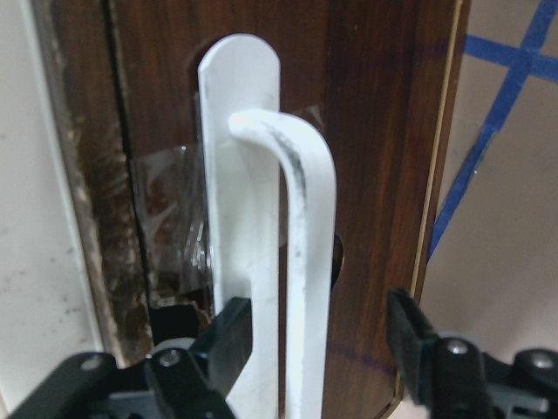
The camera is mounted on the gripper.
is there a white bar handle here
Write 1 for yes and 0 for no. 1
